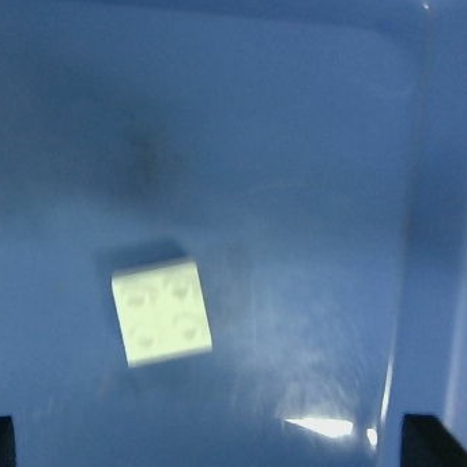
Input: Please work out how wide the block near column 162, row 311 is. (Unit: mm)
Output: approx. 31 mm
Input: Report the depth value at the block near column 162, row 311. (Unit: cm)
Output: approx. 22.8 cm
